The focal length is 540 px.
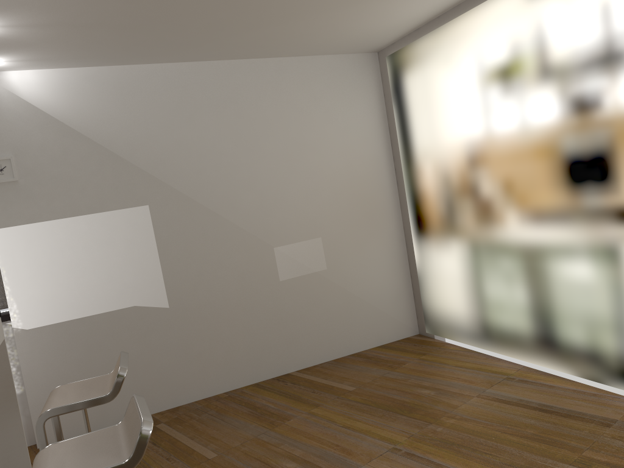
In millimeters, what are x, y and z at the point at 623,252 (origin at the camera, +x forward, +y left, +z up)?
(3152, -1815, -108)

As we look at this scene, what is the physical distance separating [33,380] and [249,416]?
5.29 feet

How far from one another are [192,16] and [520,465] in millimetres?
3196

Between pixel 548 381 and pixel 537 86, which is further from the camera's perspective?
pixel 548 381

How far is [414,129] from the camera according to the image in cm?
478

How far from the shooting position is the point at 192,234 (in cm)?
444

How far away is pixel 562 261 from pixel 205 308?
2.73m

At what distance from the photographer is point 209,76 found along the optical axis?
4487mm

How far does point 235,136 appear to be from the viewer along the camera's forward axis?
4576mm

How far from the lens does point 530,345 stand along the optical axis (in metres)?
3.96

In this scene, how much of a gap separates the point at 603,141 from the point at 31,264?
3.91 metres

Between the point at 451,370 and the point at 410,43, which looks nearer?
the point at 451,370

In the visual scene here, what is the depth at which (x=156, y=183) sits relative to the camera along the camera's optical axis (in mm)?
4318

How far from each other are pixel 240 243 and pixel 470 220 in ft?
6.26

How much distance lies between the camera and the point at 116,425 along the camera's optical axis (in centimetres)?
218

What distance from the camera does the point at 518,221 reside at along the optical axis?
385cm

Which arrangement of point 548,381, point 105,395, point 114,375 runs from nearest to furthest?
point 105,395 < point 114,375 < point 548,381

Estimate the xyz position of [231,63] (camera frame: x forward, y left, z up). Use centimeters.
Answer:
(456, 68, 144)

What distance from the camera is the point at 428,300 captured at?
505 centimetres

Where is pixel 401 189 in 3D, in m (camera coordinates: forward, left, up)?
(5.17, -0.86, 0.42)

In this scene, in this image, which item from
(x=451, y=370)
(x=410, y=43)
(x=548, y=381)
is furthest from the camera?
(x=410, y=43)

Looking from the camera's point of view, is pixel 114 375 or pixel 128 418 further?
pixel 114 375

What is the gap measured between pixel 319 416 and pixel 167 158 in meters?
2.32
